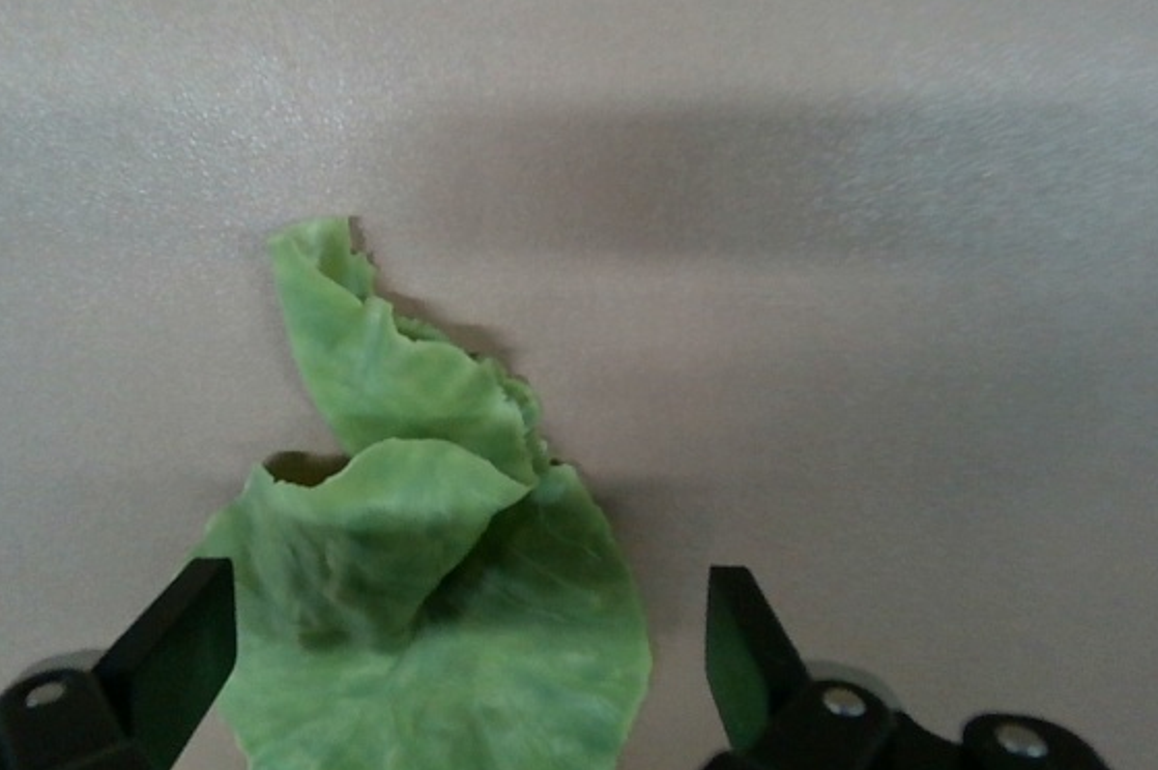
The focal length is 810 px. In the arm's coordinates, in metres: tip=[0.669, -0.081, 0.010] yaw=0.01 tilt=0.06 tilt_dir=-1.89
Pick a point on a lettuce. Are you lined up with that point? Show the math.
Lettuce: pixel (440, 603)
Spot straight below the gripper: (474, 589)
Error right in the image ~ -0.007 m
Error up in the image ~ -0.004 m
Image right, in the arm's axes = (cos(yaw), sin(yaw)) = (cos(0.01), sin(0.01)) = (1.000, 0.010)
Image up, in the arm's axes = (-sin(yaw), cos(yaw)) = (-0.010, 1.000)
Move = error right * image right + error up * image up = -0.007 * (1.000, 0.010) + (-0.004) * (-0.010, 1.000) = (-0.007, -0.004) m
New position = tip + move = (0.669, -0.081) + (-0.007, -0.004) = (0.662, -0.085) m
Length of the move = sqrt((-0.007)**2 + (-0.004)**2) = 0.008 m
Lined up (within 0.02 m)? 0.008 < 0.02, so yes
